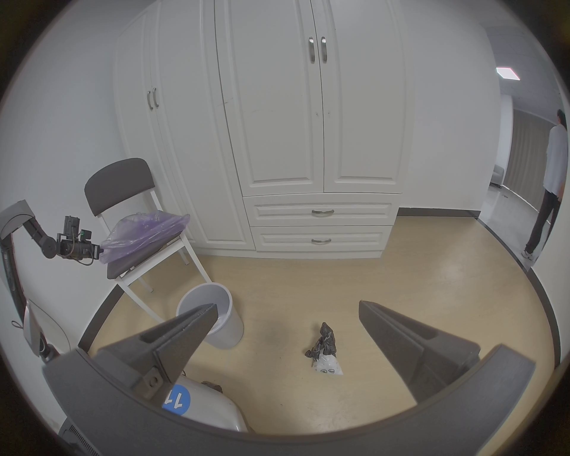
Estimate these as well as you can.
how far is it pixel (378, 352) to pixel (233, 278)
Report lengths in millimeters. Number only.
840
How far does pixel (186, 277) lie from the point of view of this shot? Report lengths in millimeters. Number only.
910
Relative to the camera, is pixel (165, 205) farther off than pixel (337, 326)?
yes
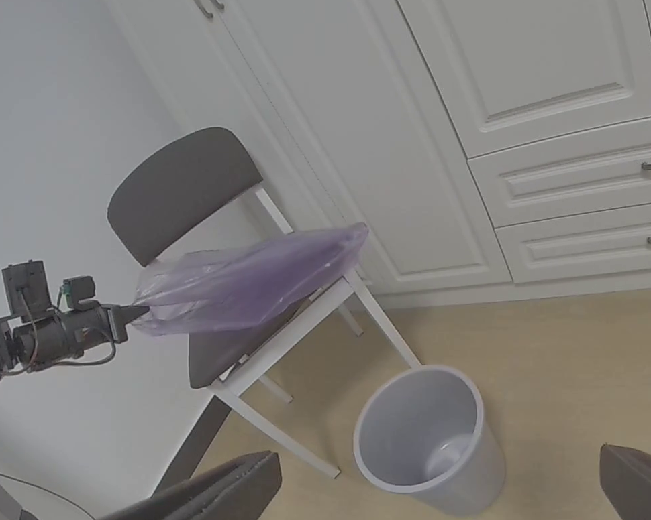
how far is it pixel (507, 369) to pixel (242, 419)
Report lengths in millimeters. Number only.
937
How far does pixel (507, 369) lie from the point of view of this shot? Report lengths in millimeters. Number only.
720
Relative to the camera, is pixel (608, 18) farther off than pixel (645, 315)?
no
